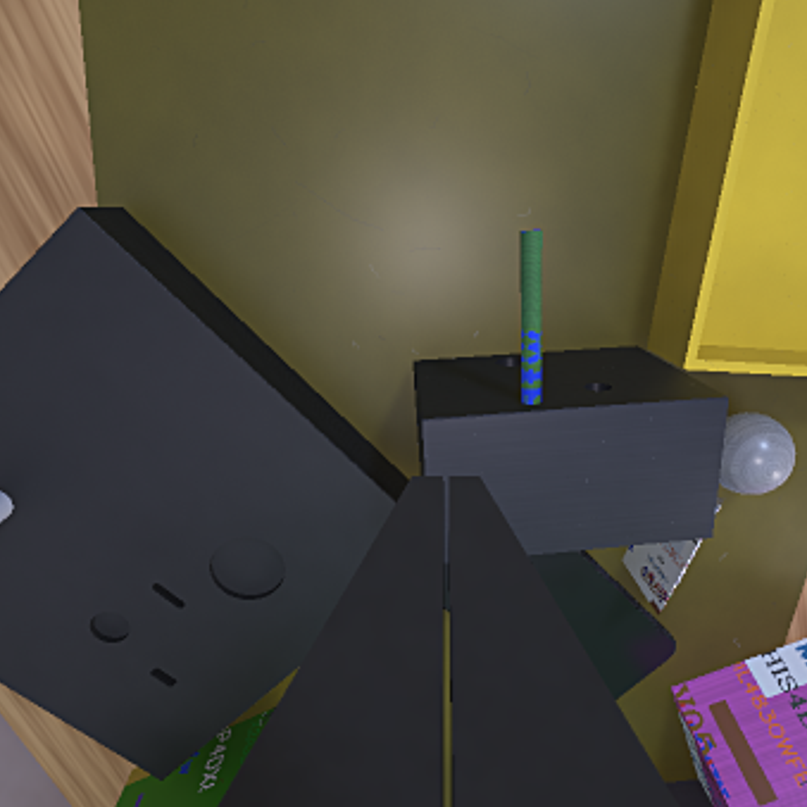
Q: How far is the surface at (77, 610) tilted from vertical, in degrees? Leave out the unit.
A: 89
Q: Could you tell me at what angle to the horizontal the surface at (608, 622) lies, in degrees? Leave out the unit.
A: 0
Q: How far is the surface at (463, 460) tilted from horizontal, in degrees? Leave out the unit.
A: 0
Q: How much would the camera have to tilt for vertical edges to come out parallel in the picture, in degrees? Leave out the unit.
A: 72
